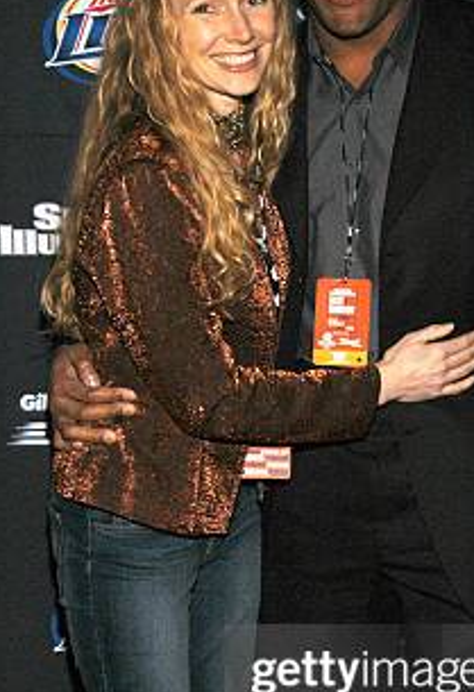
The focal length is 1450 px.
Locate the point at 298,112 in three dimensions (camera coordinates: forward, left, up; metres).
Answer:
(2.42, -0.10, 0.38)

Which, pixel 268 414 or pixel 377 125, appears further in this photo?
pixel 377 125

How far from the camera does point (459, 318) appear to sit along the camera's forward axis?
233cm

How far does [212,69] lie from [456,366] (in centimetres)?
57

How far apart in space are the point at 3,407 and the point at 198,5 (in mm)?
1219

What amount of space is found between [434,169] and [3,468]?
3.98ft

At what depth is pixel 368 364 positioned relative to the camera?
2241 mm

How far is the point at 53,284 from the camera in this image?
2.18m

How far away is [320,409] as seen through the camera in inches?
82.0

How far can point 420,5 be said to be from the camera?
243cm

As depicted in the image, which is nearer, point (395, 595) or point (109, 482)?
point (109, 482)

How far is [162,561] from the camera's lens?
2.10 m

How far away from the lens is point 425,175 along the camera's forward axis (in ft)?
7.59

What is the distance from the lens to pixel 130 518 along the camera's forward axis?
205 cm

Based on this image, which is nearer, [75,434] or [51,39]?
[75,434]

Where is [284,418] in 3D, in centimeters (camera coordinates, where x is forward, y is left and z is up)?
(205, -7, -10)

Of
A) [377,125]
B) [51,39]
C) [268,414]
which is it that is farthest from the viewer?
[51,39]

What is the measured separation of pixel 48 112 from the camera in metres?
2.98

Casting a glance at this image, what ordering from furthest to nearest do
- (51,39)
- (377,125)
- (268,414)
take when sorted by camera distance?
1. (51,39)
2. (377,125)
3. (268,414)

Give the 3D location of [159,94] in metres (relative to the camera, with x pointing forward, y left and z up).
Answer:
(2.02, 0.10, 0.34)

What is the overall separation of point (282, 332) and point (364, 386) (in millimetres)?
281

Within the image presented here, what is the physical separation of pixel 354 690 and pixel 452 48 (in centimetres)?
125

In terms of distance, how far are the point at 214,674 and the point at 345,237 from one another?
0.73 meters
